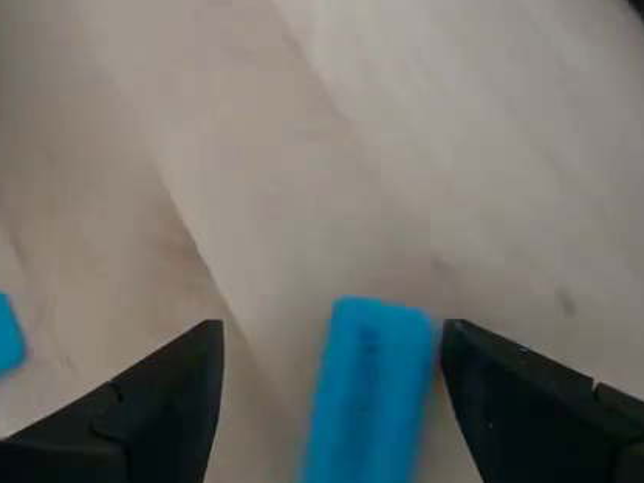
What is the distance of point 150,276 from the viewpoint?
5.12 inches

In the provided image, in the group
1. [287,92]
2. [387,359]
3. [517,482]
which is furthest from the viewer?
[287,92]

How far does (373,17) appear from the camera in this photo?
128mm

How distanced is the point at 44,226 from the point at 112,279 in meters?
0.027

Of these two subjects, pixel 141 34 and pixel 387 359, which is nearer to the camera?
pixel 387 359

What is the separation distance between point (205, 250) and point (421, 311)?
0.183 feet

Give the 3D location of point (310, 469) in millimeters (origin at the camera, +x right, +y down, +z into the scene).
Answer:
(-3, 50, 108)

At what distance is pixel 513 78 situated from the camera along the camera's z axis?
0.121 meters

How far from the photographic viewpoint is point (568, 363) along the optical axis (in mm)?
112

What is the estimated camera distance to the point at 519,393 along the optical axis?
8.0 cm

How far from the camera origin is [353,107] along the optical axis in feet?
0.413

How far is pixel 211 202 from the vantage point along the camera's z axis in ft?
0.425

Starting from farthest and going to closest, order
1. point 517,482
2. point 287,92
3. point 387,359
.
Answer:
point 287,92
point 387,359
point 517,482

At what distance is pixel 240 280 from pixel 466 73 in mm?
74

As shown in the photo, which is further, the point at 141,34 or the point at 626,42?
the point at 141,34

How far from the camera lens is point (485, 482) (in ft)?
0.298

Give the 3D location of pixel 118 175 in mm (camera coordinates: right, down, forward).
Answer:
(-56, -18, 135)

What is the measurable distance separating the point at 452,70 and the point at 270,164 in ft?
0.161

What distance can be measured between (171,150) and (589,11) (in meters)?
0.105

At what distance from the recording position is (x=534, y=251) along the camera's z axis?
115mm

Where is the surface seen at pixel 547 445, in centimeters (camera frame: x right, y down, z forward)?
(3.2, 2.9, 7.3)

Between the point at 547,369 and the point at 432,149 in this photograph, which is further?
the point at 432,149

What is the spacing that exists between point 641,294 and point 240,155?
0.096 m
